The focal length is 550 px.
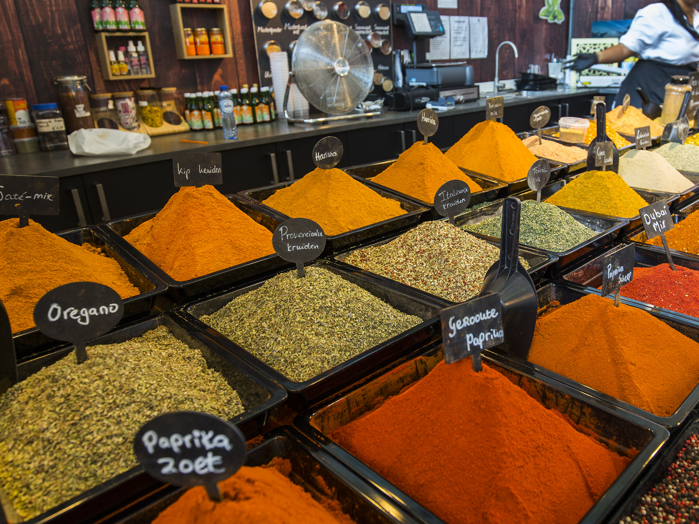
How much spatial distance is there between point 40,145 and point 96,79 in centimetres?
51

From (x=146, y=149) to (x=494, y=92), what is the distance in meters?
3.19

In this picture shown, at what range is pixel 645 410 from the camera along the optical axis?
0.81 metres

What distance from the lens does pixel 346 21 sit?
4.19 meters

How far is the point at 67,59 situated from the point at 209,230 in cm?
238

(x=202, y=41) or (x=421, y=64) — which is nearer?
(x=202, y=41)

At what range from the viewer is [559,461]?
0.73 m

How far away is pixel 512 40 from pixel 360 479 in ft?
18.7

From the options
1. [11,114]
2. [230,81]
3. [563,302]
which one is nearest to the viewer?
[563,302]

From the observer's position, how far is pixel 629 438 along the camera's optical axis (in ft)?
2.57

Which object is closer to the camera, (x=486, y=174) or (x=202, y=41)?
(x=486, y=174)

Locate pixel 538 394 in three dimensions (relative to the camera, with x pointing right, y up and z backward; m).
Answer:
(0.32, -0.22, -0.89)

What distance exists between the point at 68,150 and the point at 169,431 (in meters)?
2.86

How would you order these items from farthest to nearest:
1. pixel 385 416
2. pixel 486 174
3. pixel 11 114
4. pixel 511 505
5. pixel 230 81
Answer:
pixel 230 81, pixel 11 114, pixel 486 174, pixel 385 416, pixel 511 505

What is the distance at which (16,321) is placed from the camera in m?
1.09

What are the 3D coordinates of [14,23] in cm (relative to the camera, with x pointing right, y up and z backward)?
(-165, 120, -303)

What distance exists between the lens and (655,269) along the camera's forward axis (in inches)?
51.4

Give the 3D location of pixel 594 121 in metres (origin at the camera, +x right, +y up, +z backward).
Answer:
(1.26, 0.73, -2.67)

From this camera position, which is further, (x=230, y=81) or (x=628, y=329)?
(x=230, y=81)

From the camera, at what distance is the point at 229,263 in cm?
130

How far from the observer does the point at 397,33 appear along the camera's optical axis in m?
4.51

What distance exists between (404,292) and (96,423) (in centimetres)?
59

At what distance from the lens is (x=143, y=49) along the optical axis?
332 centimetres
